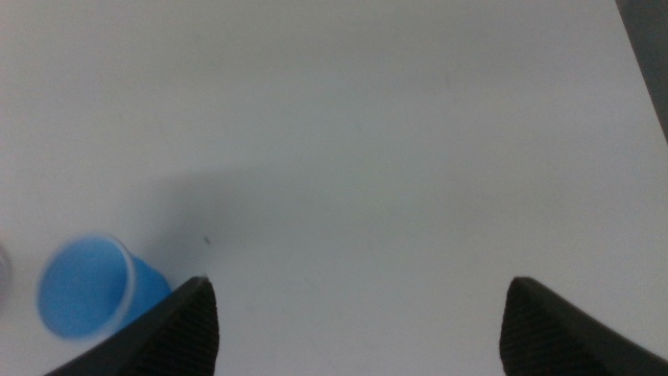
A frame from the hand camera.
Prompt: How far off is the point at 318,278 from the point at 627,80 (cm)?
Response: About 29cm

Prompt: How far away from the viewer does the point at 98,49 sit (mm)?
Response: About 495mm

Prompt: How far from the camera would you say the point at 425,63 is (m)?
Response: About 0.41m

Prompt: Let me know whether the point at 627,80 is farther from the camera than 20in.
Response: Nope

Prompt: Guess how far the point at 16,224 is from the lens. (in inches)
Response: About 17in

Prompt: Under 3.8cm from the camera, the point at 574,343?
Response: Nope

